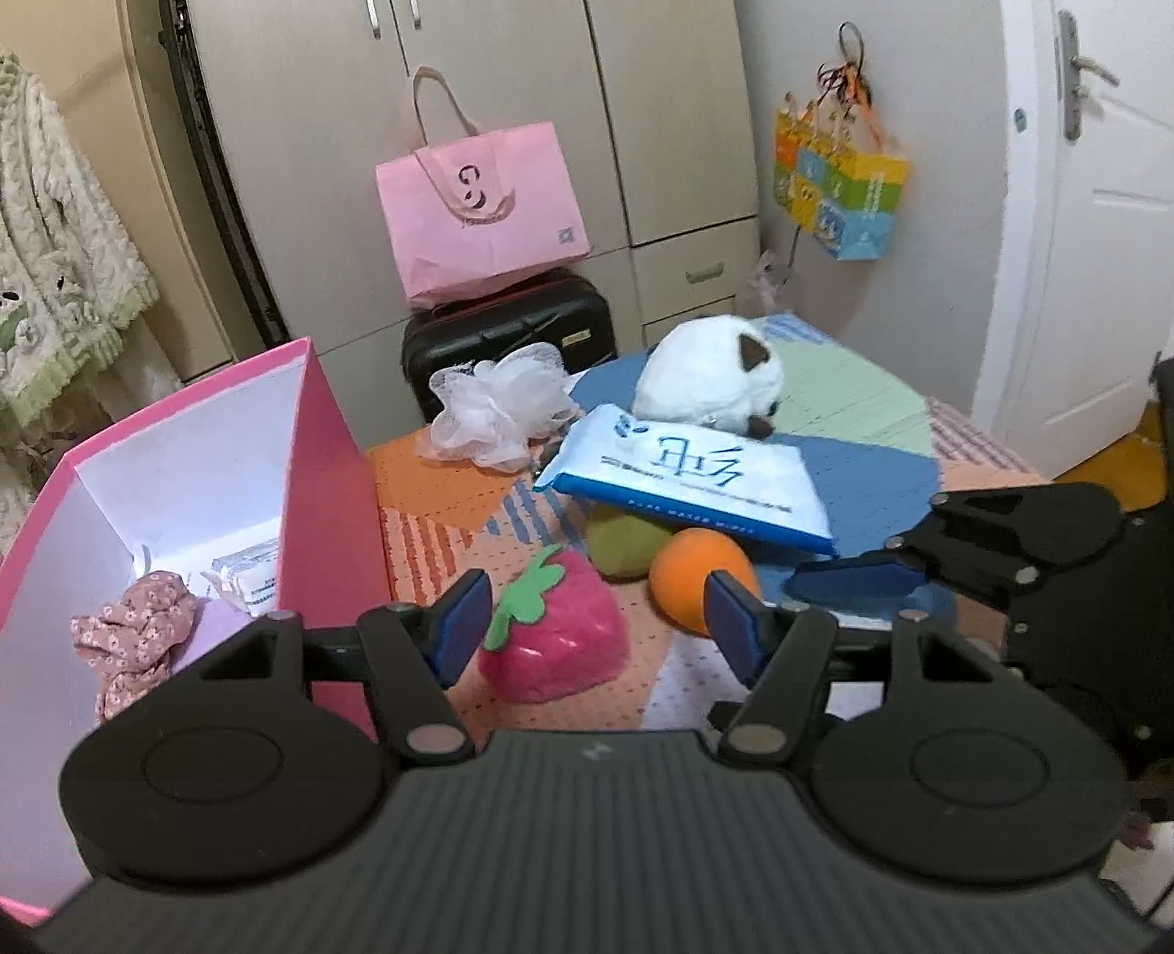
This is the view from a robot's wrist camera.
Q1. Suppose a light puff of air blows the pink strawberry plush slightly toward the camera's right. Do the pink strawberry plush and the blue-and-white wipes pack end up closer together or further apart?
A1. Closer together.

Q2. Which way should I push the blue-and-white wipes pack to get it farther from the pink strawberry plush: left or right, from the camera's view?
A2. Right.

